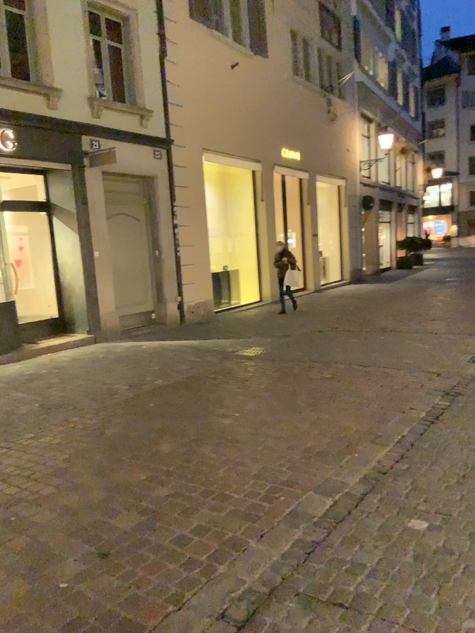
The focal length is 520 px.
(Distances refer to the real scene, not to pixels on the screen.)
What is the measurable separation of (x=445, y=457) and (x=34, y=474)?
8.63 feet

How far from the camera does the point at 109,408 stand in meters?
4.75

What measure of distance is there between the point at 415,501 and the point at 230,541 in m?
1.01

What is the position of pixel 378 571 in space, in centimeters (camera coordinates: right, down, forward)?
(59, 108, 217)

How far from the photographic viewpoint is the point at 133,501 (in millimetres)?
2912

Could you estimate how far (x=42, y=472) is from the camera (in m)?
3.42

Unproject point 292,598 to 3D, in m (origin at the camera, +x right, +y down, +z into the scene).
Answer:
(0.22, 1.13, 2.05)

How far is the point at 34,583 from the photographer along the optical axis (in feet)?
7.29

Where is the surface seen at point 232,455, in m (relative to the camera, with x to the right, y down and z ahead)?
(-0.03, 0.98, 3.52)

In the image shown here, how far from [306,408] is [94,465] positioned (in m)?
1.85

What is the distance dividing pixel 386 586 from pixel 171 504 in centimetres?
123

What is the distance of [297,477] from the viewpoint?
3135 mm

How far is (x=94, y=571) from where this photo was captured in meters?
2.29

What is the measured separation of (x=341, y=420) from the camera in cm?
412

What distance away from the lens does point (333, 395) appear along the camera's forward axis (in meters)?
4.81

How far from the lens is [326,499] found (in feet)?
9.30
